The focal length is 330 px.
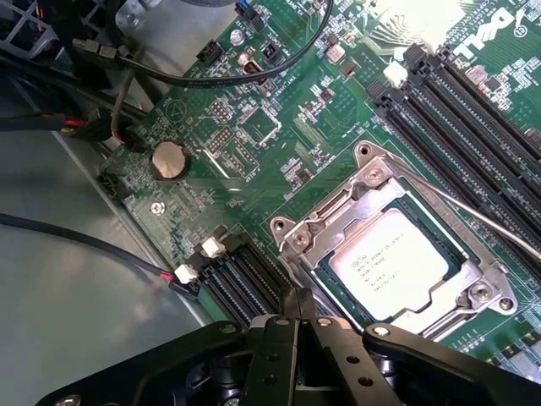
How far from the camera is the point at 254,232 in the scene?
0.572 feet

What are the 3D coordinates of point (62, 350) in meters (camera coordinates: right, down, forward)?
(-0.069, 0.048, 0.110)

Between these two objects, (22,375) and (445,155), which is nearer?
(22,375)

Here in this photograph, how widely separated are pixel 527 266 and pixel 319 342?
0.364 feet

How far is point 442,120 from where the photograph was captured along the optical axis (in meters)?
0.149

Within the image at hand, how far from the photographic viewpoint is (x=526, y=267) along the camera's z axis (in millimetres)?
144

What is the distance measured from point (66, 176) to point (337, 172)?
0.141m

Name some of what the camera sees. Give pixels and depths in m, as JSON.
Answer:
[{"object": "cpu", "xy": [395, 258], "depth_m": 0.151}, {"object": "motherboard socket", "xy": [338, 216], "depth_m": 0.158}]

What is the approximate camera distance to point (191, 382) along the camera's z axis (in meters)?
0.088

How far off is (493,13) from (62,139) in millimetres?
227

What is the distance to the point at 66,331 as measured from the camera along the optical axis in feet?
0.380

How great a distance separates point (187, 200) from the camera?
183mm

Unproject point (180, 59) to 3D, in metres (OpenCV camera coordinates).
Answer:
(-0.053, -0.087, 0.194)

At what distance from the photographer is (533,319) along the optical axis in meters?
0.146

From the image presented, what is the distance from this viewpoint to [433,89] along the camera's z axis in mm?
147

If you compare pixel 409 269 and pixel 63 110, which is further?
pixel 63 110

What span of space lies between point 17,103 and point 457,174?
23.6cm
